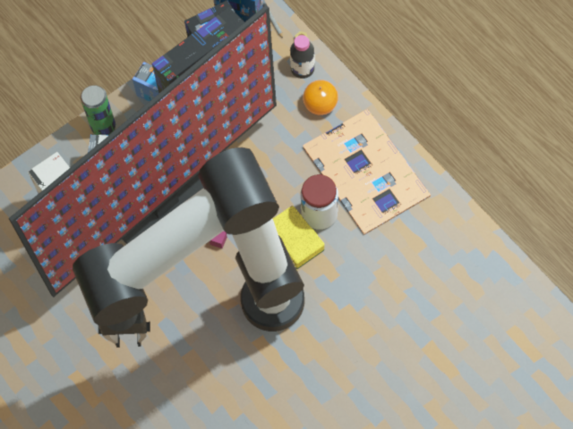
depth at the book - 267 cm
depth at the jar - 253 cm
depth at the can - 263 cm
